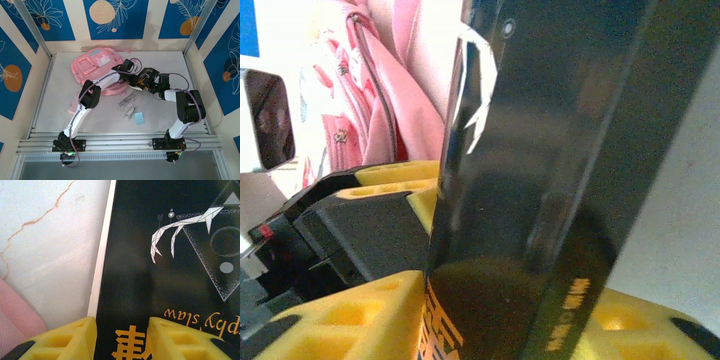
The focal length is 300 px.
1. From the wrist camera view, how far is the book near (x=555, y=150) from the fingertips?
5.8 cm
